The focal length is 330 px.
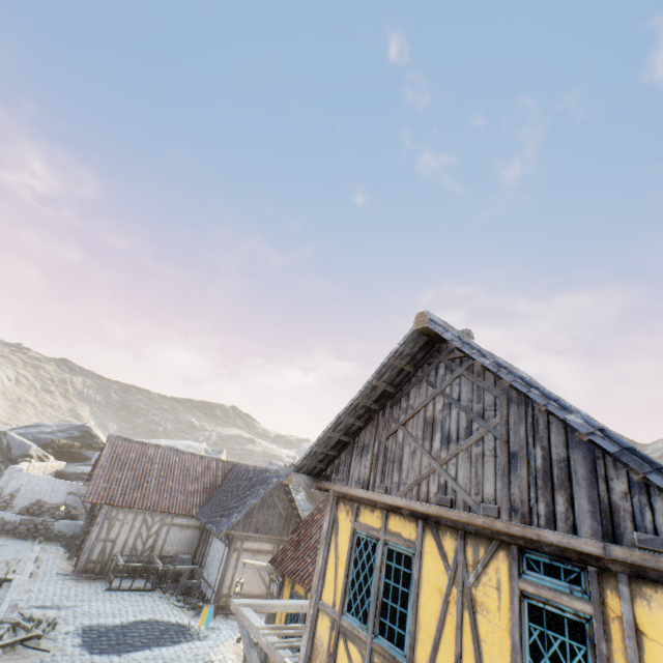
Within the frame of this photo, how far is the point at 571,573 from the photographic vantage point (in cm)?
357

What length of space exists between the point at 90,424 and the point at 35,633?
100 feet

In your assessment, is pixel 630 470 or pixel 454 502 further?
pixel 454 502

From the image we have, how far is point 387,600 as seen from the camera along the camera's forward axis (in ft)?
16.8

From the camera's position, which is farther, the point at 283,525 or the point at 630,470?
the point at 283,525

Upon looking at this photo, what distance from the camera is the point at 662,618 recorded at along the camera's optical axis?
2965 mm

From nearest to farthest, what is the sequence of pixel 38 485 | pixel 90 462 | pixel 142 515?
pixel 142 515 < pixel 38 485 < pixel 90 462

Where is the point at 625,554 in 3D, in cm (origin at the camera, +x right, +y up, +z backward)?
(274, -208, -309)

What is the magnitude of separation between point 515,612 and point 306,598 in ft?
30.6

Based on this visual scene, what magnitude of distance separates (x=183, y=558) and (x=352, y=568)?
49.9ft

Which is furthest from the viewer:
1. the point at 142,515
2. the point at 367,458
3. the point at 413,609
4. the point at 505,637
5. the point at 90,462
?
the point at 90,462

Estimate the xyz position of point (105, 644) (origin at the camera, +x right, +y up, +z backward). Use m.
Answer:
(-7.24, -10.02, -10.60)

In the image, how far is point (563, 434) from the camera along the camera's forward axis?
12.9 feet

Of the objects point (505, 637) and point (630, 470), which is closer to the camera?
point (630, 470)

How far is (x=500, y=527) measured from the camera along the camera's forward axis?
4008mm

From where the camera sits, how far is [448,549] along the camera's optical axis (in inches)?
185

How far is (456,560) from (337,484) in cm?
266

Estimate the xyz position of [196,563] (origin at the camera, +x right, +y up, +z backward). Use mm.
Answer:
(-6939, -11884, -17016)

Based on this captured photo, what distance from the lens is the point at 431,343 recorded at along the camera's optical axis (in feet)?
19.6

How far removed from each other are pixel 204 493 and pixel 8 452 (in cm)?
1949

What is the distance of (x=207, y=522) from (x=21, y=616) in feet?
22.4

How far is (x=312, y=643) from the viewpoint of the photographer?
5.94 meters

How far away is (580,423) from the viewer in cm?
325
